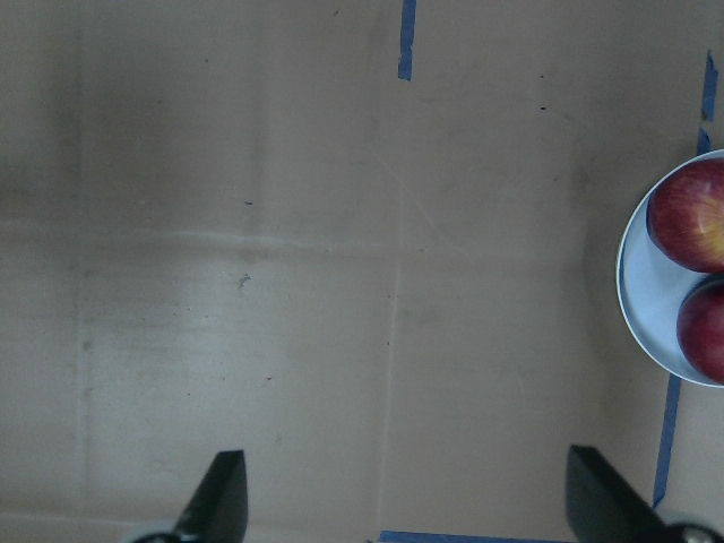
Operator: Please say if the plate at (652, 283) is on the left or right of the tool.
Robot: Right.
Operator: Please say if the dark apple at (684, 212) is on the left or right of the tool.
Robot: Right.
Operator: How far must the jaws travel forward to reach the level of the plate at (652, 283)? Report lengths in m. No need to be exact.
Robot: 0.25 m.
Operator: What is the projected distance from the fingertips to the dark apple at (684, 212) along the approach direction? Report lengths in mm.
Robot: 194 mm.
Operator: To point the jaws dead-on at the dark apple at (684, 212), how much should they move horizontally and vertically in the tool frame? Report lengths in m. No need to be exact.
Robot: 0.20 m right, 0.08 m up.
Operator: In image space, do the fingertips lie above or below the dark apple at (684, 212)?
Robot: Below.
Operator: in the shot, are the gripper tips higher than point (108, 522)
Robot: Yes.
